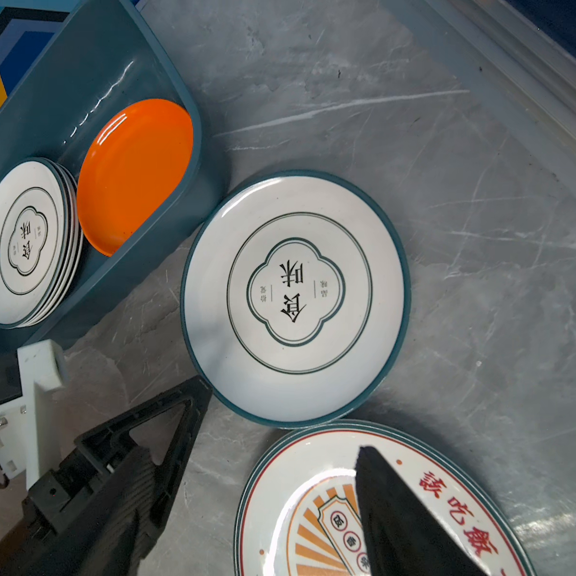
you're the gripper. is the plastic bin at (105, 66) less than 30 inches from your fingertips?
Yes
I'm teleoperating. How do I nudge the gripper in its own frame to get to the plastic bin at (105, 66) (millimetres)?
157 to the left, 122 up, 356 forward
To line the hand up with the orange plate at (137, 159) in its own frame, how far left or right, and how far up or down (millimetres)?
115 to the left, 41 up
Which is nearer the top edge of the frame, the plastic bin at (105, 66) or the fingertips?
The plastic bin at (105, 66)
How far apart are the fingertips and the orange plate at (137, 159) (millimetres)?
313
